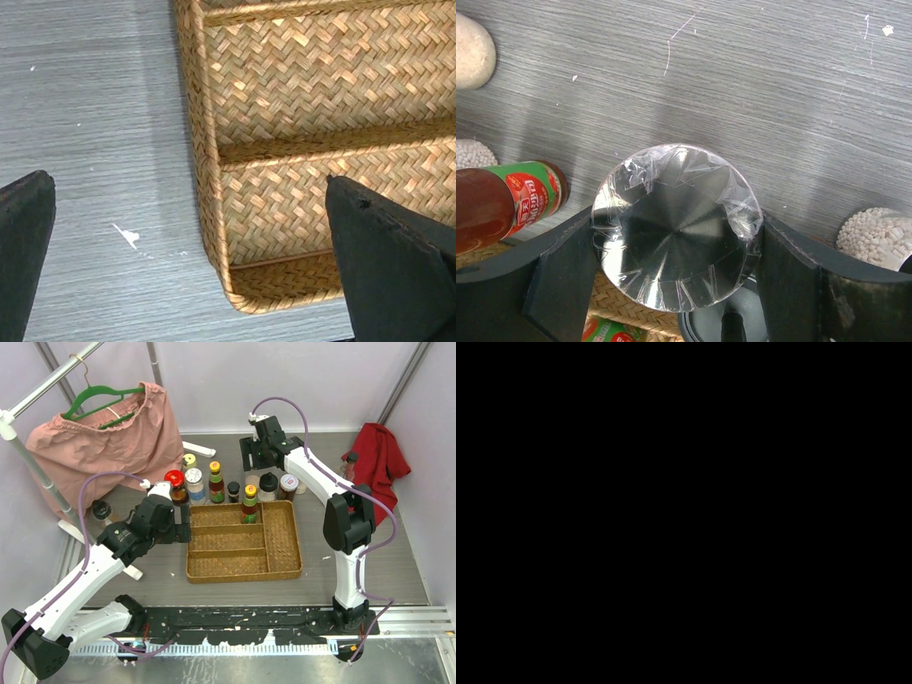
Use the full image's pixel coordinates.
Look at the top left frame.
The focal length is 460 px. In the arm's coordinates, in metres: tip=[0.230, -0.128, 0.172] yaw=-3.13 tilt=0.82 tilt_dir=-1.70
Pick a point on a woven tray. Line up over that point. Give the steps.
Woven tray: pixel (342, 72)
Going straight down, the gripper lands at: (156, 137)
Gap right in the image ≈ 0.128 m
Gap up in the image ≈ 0.044 m
Image right, in the arm's axes = (cos(yaw), sin(yaw)) = (cos(-3.13), sin(-3.13)) = (-1.000, -0.012)
Image up, in the arm's axes = (-sin(yaw), cos(yaw)) = (0.012, -1.000)
Move = gap right × image right + gap up × image up = 0.128 × (-1.000, -0.012) + 0.044 × (0.012, -1.000) = (-0.127, -0.046) m
Goal = tip + move = (0.230, -0.128) + (-0.127, -0.046) = (0.103, -0.174) m
Length of the move = √((-0.127)² + (-0.046)²) = 0.135 m
Lined up already (within 0.02 m)? 0.135 ≥ 0.02, so no
